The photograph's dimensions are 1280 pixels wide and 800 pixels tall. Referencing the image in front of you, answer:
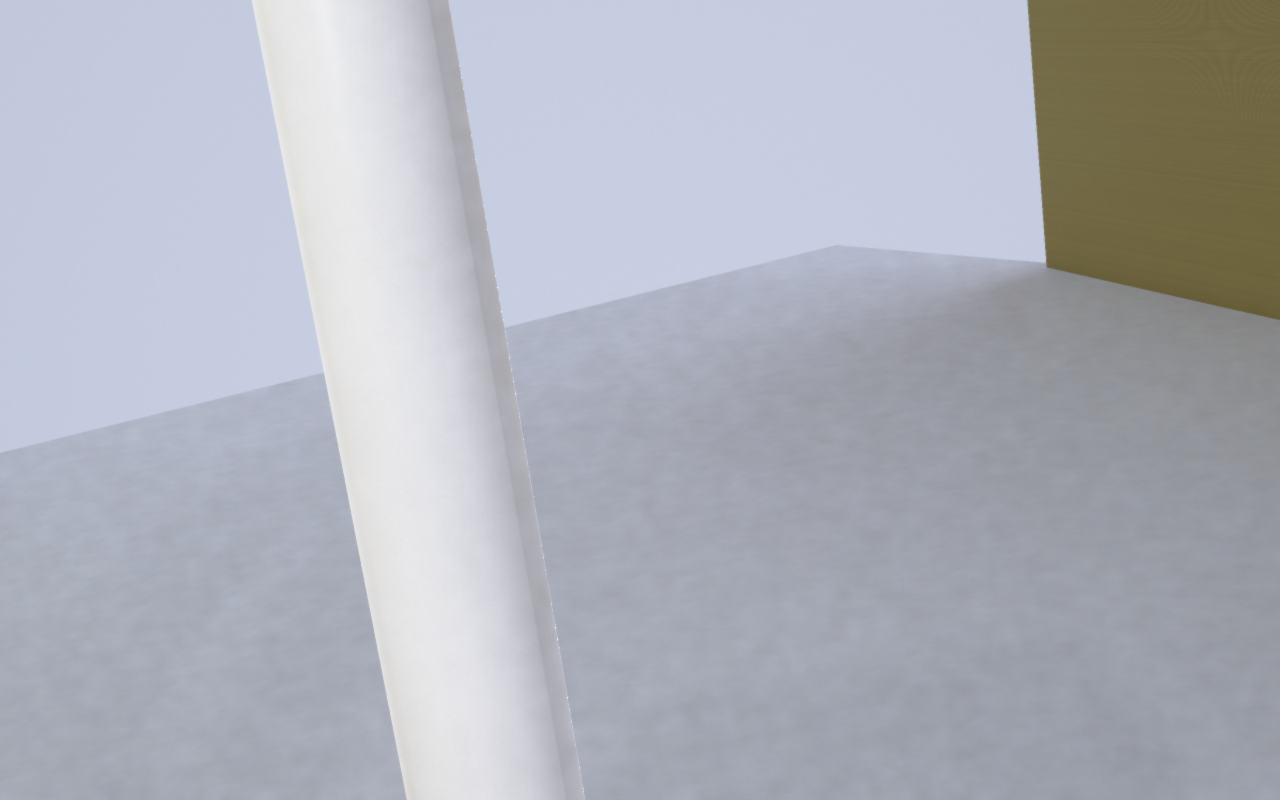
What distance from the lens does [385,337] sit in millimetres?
374

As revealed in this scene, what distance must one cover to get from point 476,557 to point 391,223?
0.07m

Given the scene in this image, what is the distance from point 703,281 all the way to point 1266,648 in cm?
385.4

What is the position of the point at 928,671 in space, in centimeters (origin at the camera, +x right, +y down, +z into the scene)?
(45.3, 42.7, 282.1)

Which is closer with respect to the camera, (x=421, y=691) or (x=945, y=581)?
(x=421, y=691)

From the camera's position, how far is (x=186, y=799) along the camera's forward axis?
270.3 centimetres

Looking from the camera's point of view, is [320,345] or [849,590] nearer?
[320,345]

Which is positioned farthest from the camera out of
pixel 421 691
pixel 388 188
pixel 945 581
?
pixel 945 581

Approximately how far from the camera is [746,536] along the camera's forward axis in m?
3.58

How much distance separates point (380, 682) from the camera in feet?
10.06

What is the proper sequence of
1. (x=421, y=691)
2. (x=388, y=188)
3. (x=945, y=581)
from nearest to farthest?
(x=388, y=188) → (x=421, y=691) → (x=945, y=581)

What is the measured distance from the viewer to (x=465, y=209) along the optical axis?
0.38m

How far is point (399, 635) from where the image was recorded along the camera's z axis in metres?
0.39

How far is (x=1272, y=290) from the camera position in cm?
479.3

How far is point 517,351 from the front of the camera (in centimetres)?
564.6

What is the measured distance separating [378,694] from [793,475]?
126.2 cm

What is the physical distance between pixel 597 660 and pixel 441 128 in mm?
2715

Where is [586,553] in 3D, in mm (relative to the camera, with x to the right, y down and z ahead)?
(-107, 308, 3605)

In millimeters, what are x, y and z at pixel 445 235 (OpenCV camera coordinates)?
(-40, -34, 374)

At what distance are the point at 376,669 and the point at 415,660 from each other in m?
2.80

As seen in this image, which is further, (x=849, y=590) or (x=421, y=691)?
(x=849, y=590)

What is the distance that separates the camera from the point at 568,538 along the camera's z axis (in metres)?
3.71

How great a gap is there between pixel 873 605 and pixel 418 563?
279.9 cm
